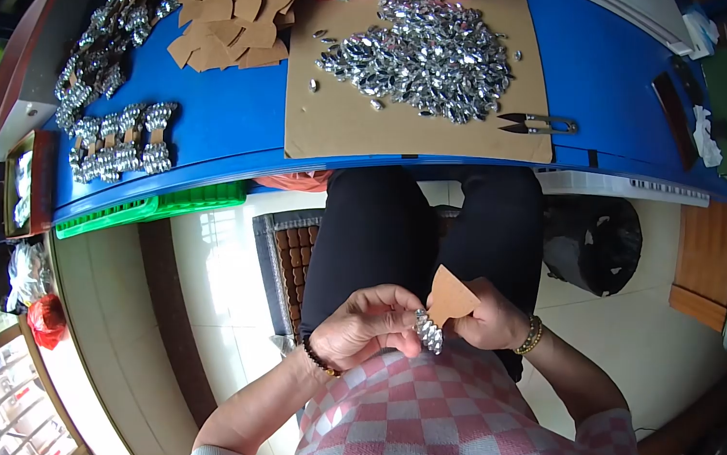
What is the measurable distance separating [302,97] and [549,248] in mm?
816

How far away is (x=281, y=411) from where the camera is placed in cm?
26.2

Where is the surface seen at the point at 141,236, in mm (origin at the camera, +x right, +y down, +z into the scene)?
(-931, 8, 991)

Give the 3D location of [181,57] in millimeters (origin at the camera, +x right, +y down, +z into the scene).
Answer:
(-231, -222, 279)

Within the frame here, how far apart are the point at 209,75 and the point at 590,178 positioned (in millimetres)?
709

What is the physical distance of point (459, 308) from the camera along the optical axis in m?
0.234

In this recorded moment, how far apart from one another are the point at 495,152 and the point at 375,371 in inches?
10.50

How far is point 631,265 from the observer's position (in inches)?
25.41

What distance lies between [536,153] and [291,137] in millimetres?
260

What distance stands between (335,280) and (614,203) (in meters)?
0.878

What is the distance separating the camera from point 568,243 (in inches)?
26.62

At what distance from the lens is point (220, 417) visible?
0.247 metres

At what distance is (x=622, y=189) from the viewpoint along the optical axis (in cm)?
39.2

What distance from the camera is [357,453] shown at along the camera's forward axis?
156 millimetres

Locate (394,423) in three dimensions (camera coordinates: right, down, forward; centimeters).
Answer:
(2.2, 14.3, 18.3)

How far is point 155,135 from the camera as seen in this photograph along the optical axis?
284mm

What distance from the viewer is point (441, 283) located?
0.813 feet

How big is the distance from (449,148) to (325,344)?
0.741ft
